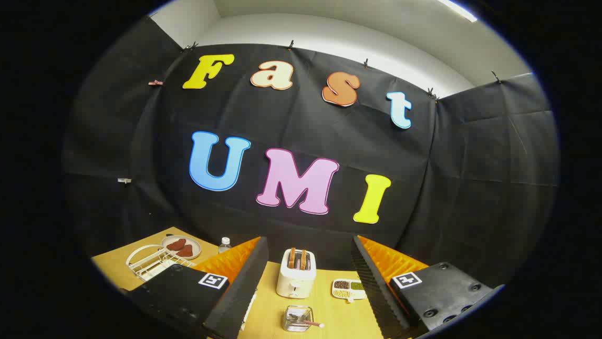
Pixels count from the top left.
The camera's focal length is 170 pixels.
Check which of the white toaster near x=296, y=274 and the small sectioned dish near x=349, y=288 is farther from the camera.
The small sectioned dish.
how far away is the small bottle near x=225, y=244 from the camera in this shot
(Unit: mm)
503 mm.
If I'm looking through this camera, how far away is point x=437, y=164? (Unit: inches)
32.4 in.
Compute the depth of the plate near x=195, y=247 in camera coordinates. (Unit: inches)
23.6 in.
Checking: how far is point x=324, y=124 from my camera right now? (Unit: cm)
79.7 cm.
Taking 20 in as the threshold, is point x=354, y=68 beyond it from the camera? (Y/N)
Y.
